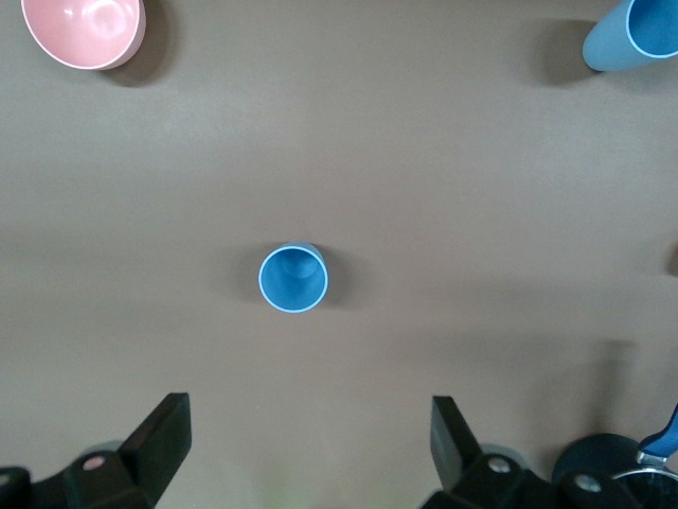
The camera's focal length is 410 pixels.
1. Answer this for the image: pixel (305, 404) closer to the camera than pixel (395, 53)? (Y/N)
N
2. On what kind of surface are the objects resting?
A plain, greyish-beige surface.
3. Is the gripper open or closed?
It is open.
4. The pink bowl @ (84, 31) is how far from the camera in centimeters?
Approx. 51.0 cm
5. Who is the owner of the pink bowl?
The photo cannot show that.
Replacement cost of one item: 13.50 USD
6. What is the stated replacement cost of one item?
The stated replacement cost is 13.50 USD.
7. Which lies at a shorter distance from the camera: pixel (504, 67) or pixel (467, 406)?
Pixel (504, 67)
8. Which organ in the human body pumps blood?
The heart.
